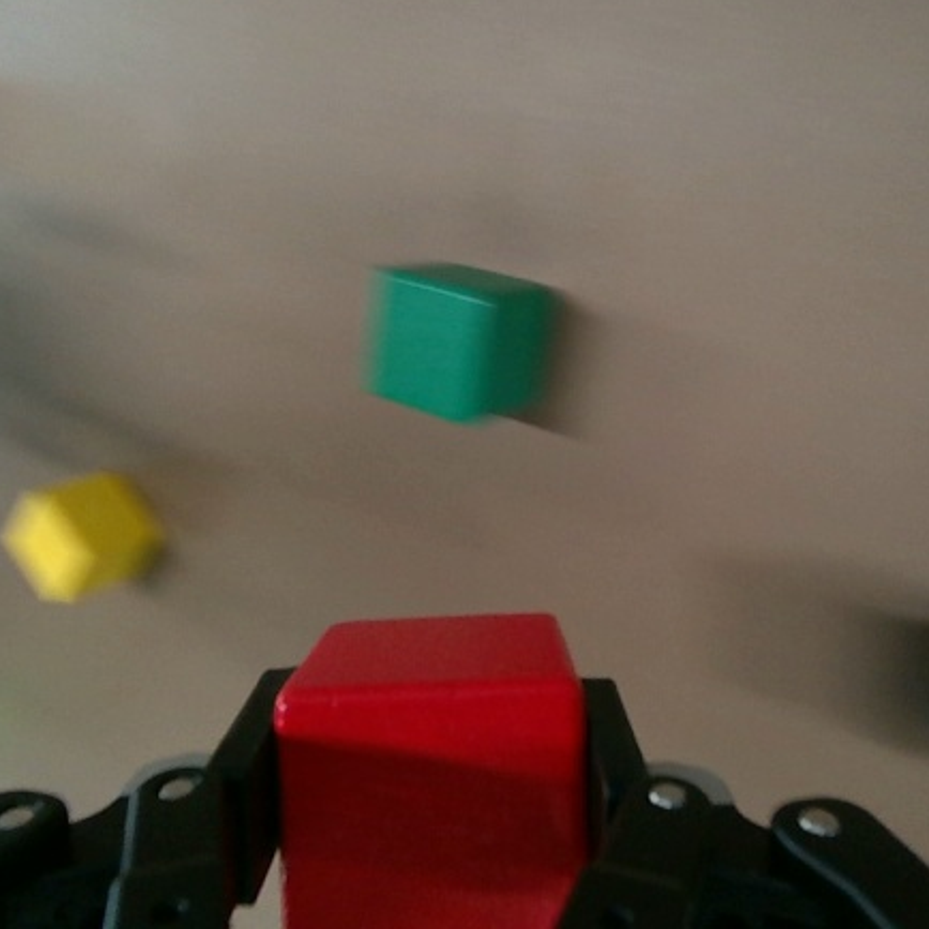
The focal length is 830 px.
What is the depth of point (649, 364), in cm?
30.9
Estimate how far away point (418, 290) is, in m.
0.294
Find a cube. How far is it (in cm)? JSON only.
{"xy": [84, 534], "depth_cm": 45.1}
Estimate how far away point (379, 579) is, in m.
0.397
